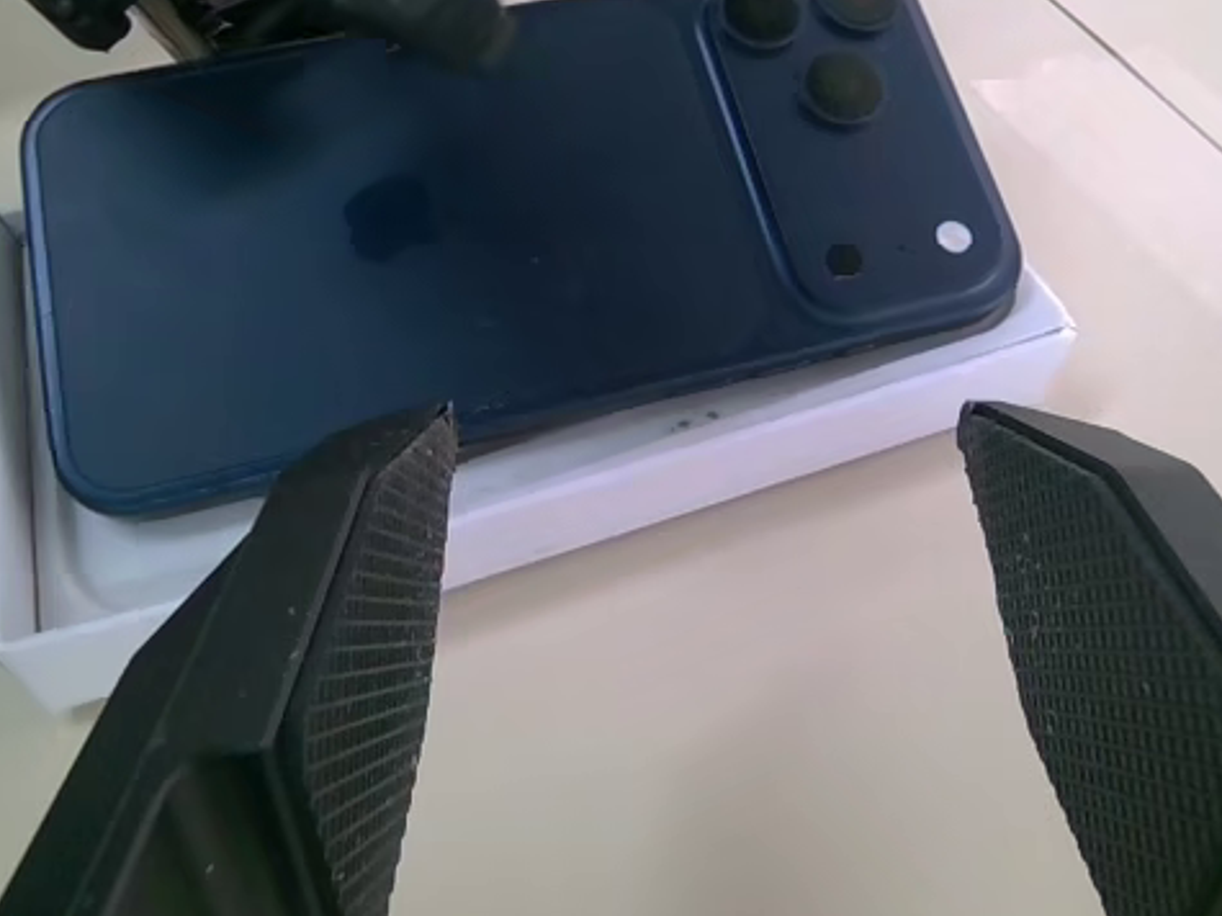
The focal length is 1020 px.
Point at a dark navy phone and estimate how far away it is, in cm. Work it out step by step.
Position in the image: (716, 176)
Endpoints: (37, 316), (966, 120)
Size in the image = √((966 − 37)² + (316 − 120)²) = 949 px
Real size ≈ 15.5 cm
Distance from the camera = focal length × real size ÷ size in the image = 1020 × 15.5 ÷ 949 = 16.7 cm
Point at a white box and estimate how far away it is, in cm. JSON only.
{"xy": [75, 585], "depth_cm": 14.5}
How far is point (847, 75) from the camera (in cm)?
17.7
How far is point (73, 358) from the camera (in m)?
0.15
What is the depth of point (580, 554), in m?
0.17
